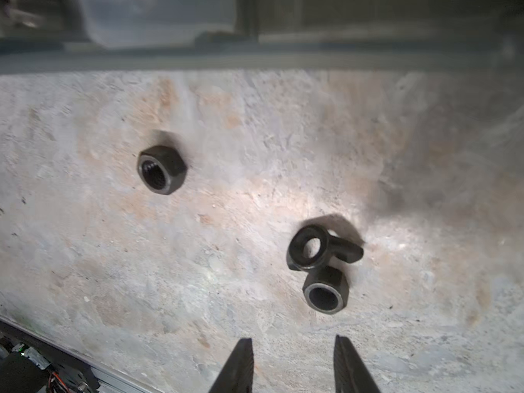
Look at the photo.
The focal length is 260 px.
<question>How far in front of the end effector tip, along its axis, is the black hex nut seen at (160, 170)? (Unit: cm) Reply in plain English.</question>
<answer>Along where the gripper points, the separation between its tips and the black hex nut seen at (160, 170) is 6.7 cm.</answer>
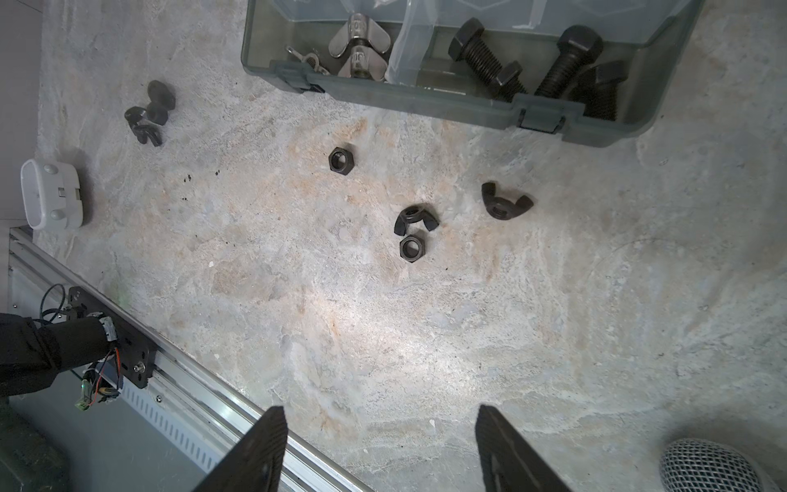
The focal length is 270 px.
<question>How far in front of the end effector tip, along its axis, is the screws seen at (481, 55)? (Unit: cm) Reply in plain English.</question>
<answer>Along where the gripper points, the separation between its tips and the screws seen at (481, 55) is 18.0 cm.</answer>
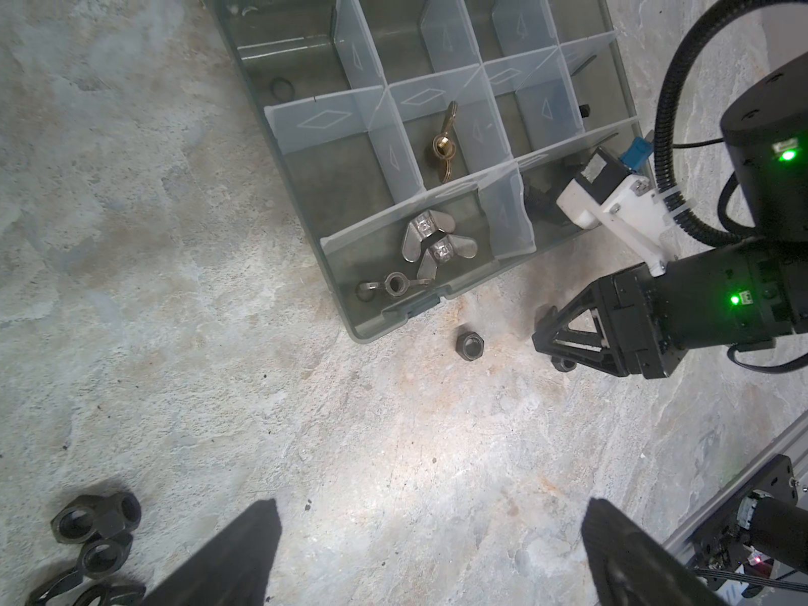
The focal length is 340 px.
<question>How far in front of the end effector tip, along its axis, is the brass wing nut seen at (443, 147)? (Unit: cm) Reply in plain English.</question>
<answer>Along where the gripper points, the separation between its tips and the brass wing nut seen at (443, 147) is 24.4 cm.</answer>
